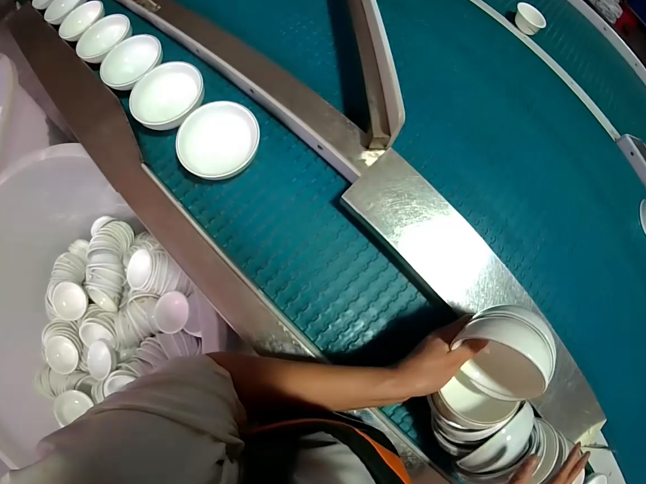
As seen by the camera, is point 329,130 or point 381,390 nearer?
point 381,390

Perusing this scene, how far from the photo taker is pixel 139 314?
2.650 ft

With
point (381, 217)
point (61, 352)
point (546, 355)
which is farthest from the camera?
point (61, 352)

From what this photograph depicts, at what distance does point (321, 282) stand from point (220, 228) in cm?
15.9

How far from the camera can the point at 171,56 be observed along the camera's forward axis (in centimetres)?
50.4

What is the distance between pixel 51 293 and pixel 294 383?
0.95 metres

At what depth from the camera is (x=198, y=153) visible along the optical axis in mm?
424

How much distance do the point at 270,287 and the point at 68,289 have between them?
758mm

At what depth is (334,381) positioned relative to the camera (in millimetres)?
315

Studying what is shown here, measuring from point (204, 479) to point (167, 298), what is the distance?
770 mm

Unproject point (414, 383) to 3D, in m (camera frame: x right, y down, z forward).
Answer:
(0.093, 0.137, 0.310)

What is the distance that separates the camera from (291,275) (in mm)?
455

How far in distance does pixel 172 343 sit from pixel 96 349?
0.24 meters

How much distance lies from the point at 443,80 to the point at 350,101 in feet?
0.57

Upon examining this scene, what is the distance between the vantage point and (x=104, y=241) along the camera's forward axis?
876 millimetres

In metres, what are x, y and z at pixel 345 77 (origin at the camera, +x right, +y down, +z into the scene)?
(0.043, -0.267, 0.516)

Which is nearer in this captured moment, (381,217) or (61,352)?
(381,217)

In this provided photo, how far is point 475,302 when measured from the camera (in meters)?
0.42

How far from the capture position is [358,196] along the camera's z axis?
0.44 m

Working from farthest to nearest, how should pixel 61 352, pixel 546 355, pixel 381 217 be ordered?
pixel 61 352 > pixel 381 217 > pixel 546 355

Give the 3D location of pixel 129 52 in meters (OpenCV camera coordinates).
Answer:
(-0.321, -0.332, 0.456)

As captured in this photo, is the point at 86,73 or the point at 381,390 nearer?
the point at 381,390

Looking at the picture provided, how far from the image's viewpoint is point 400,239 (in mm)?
431
